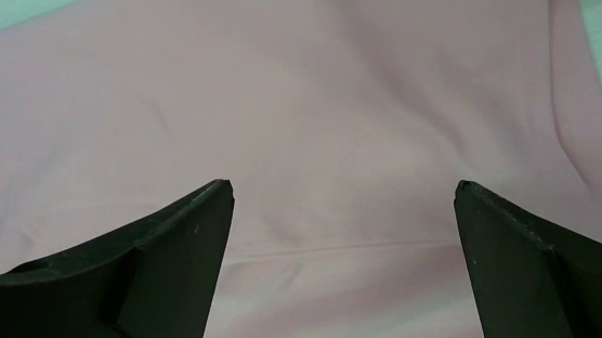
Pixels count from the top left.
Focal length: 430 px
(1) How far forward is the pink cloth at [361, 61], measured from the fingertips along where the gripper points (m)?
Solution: about 0.099 meters
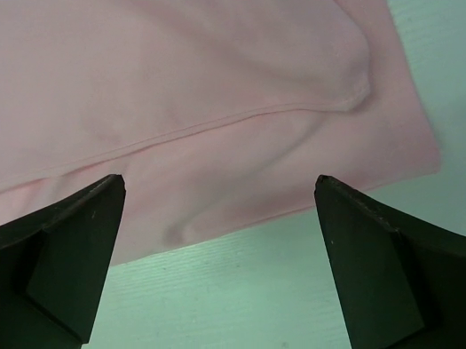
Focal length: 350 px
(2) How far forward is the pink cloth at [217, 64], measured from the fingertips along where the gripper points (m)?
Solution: about 0.082 meters
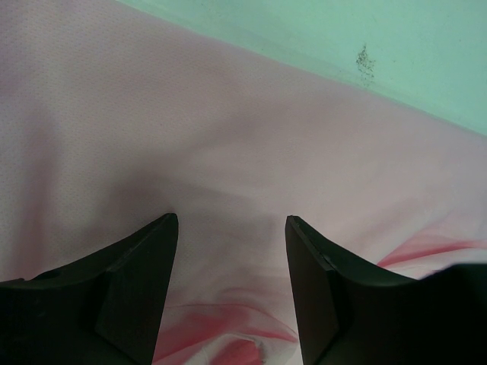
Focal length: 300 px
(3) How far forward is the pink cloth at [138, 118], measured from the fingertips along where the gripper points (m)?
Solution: about 0.026 meters
